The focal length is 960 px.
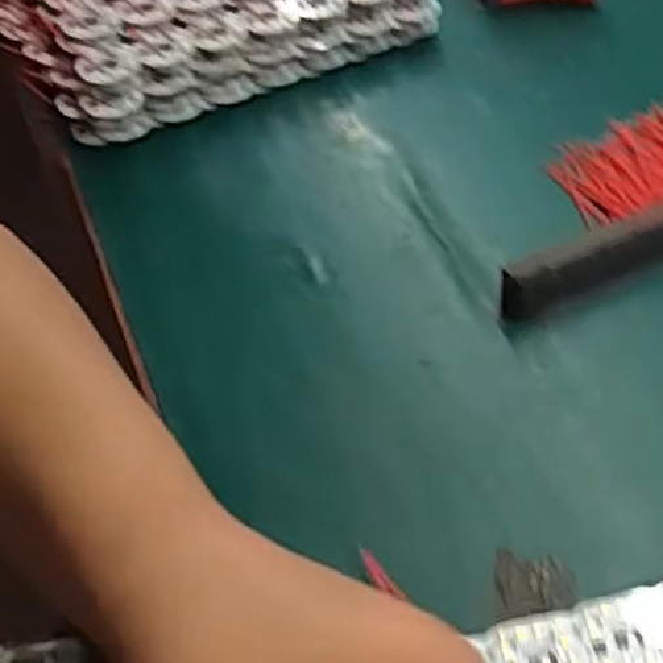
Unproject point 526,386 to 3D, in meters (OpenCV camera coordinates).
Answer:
(0.082, 0.023, 0.397)

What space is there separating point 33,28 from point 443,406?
0.343 metres

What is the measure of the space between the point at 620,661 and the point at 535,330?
155mm

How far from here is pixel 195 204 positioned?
1.623 ft

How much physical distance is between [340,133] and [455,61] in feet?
0.329

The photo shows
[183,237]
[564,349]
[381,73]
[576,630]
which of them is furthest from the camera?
[381,73]

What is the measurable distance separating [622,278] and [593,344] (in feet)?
0.137

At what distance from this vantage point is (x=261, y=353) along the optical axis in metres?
0.428

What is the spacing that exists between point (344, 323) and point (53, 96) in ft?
0.744

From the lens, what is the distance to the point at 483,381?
40.3cm

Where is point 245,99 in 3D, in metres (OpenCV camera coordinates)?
(-0.047, -0.131, 0.559)

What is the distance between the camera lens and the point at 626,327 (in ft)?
1.346

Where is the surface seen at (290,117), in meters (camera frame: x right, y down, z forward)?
(-0.022, -0.119, 0.550)

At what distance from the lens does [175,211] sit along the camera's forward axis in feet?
1.615

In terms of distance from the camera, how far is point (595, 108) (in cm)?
51.4

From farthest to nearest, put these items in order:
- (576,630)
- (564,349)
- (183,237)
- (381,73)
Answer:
1. (381,73)
2. (183,237)
3. (564,349)
4. (576,630)

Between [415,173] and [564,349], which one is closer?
[564,349]

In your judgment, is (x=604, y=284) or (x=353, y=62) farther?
(x=353, y=62)

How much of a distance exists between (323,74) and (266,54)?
0.037 metres

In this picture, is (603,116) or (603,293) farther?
(603,116)

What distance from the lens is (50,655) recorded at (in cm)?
46.8

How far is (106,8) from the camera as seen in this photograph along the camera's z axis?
0.560 metres

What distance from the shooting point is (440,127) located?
1.757 feet
